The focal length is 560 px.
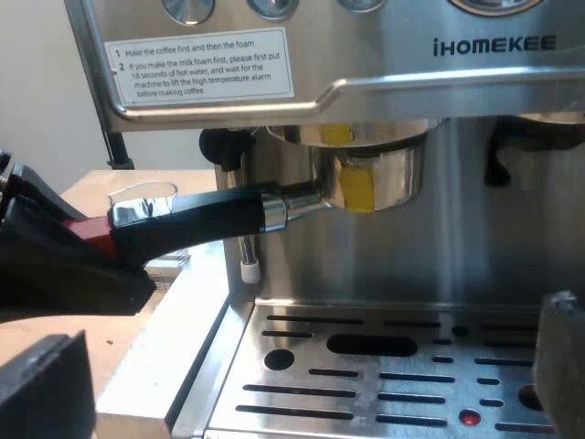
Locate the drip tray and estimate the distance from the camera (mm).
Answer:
[384, 384], 322 mm

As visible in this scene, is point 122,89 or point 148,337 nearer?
point 122,89

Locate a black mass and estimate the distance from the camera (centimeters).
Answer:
[54, 261], 24.3 centimeters

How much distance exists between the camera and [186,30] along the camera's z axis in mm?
204

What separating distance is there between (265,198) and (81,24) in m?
0.114

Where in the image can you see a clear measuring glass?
[144,195]

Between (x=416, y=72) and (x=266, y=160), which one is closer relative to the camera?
(x=416, y=72)

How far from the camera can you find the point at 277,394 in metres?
0.324

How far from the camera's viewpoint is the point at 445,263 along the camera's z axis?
14.30 inches

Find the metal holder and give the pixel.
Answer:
[370, 174]

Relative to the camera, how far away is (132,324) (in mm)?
490

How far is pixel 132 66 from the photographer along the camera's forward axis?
21.5cm

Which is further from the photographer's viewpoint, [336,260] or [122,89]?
[336,260]

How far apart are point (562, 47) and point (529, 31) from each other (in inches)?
0.48

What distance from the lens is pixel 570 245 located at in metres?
0.342

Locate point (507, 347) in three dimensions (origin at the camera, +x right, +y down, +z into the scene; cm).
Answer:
(12.4, 7.1, 33.8)

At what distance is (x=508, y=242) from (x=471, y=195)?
41 mm

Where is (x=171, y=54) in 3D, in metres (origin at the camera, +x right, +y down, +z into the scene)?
(-0.048, -0.065, 0.210)

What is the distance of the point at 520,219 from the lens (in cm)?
33.9

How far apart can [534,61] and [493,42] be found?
0.051 feet

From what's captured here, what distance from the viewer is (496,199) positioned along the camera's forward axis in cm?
33.6
